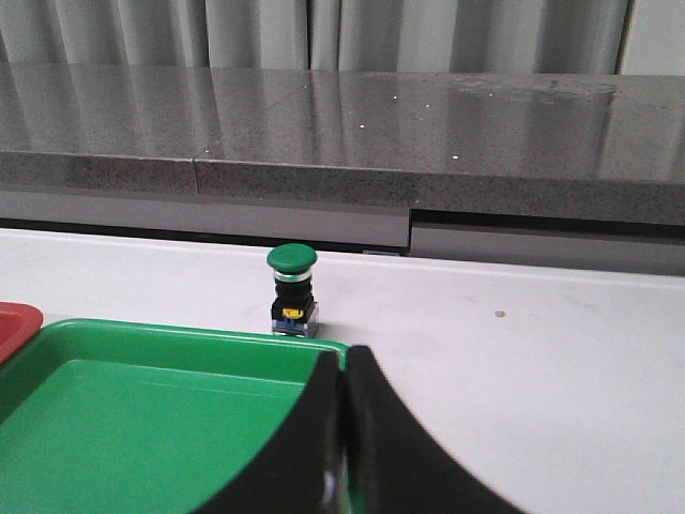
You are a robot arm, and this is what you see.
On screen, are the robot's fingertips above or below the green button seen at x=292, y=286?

below

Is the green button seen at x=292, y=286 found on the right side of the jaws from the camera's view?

no

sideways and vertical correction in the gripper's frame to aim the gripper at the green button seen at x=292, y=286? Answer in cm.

left 4.0, down 9.8

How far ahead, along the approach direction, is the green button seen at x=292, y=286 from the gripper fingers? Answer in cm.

26.4

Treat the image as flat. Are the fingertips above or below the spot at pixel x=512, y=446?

above

